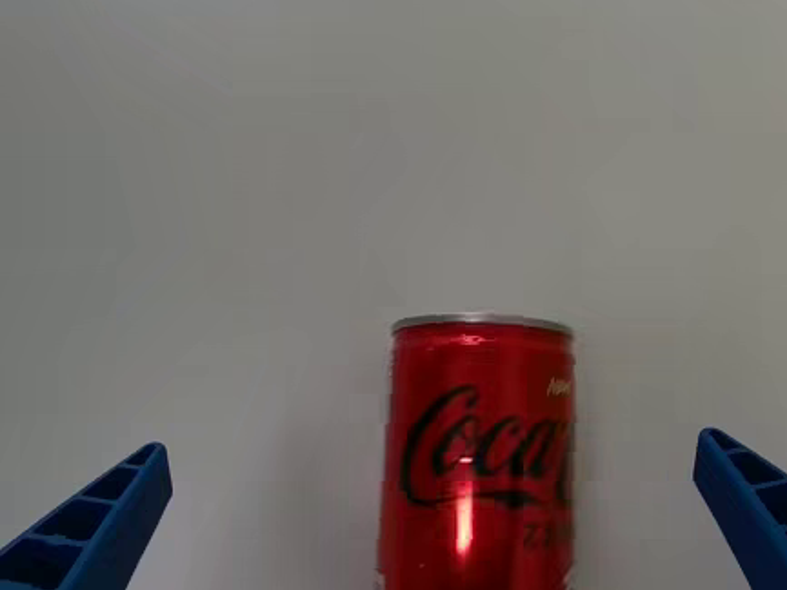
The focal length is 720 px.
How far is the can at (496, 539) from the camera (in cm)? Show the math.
Actual size ≈ 4.8 cm
Endpoints: (379, 537), (571, 541)
Size in the image = √((571 - 379)² + (541 - 537)²) = 192 px
Depth = focal length · actual size / size in the image = 720 · 4.8 / 192 = 18.0 cm
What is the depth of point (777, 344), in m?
0.245
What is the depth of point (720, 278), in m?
0.249
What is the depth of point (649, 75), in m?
0.268
